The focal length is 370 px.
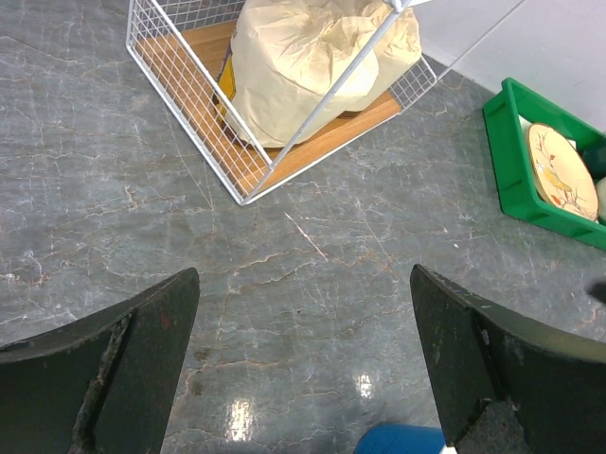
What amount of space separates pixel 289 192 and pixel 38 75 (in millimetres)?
248

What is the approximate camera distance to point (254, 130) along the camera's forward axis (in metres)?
0.348

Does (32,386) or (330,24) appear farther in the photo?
(330,24)

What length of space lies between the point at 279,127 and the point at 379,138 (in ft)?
0.675

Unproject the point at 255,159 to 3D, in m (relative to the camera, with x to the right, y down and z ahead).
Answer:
(-0.055, -0.071, 0.380)

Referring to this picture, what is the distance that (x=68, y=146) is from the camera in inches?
12.19

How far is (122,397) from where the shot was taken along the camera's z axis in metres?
0.096

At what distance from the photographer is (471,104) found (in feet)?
2.139

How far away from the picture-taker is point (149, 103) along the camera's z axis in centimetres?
35.8

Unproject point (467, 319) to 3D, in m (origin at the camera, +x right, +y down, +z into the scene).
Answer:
(0.038, 0.022, 0.088)

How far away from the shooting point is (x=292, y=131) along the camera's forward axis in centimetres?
35.0

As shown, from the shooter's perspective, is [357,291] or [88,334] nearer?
[88,334]

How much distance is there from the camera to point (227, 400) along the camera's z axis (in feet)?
0.993

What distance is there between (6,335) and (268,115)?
0.836 feet

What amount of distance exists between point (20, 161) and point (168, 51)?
17.4cm

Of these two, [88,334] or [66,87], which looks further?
[66,87]

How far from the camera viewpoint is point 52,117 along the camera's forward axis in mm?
311
